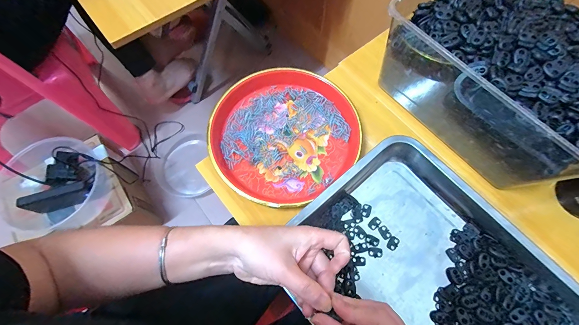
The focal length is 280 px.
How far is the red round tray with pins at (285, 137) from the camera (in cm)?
41.3
